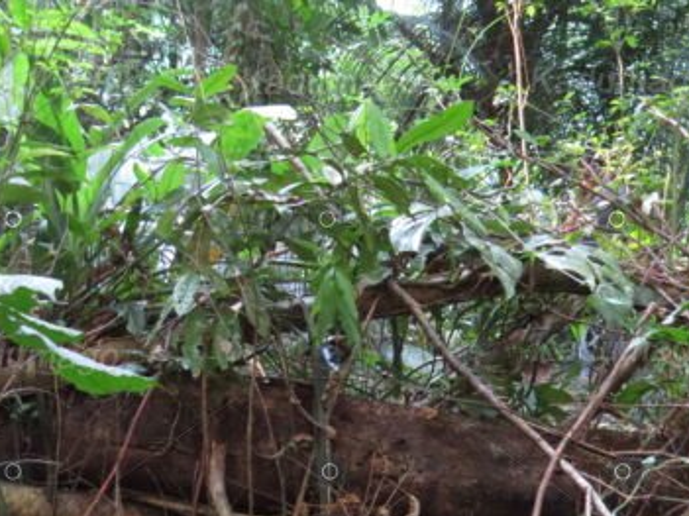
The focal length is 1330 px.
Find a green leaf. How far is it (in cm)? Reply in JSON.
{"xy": [83, 365], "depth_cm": 300.2}
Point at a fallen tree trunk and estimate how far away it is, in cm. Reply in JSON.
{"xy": [279, 456], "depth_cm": 414.2}
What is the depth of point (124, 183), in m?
4.16
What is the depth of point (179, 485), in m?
4.23
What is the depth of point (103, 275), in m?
4.16
